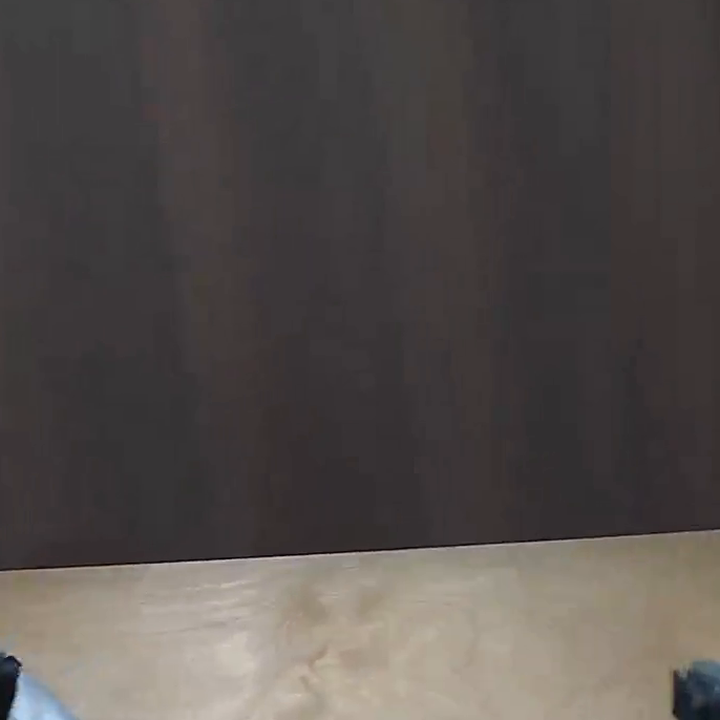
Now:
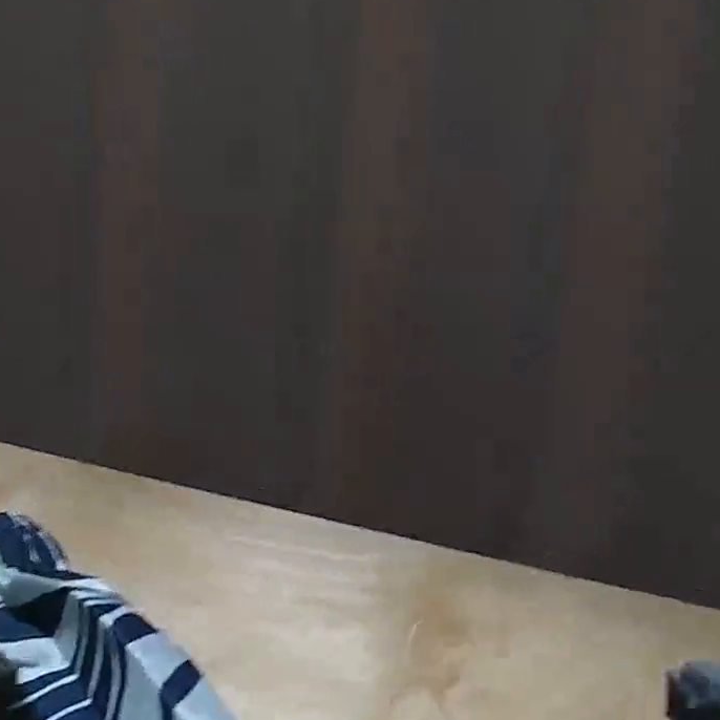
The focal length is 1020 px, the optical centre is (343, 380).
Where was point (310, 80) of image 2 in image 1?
[136, 187]
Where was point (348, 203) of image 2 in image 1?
[200, 290]
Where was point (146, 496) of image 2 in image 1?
[41, 580]
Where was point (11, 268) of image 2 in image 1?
out of view
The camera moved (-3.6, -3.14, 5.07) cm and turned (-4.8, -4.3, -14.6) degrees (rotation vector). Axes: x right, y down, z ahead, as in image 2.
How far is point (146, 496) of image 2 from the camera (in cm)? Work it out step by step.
Match in image 1: (41, 580)
Lens distortion: small
Corrected for the turn = (41, 580) rotated by (4.8, 4.3, 14.6) degrees = (96, 420)
Disparity in y = 420 - 496 = -76 px
Pixels from centre = 420 - 380 = 40 px
Depth = (focal length * move down - pixels from centre * move ahead) / disparity = (1020 * (-3.14) - 40 * 5.07) / (-76) = (-3202.8 - 202.8) / (-76) = -3405.6 / (-76) = 44.8 cm
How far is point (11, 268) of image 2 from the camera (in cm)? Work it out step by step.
Match in image 1: out of view, so can't triangulate
Depth: about 112.1 cm
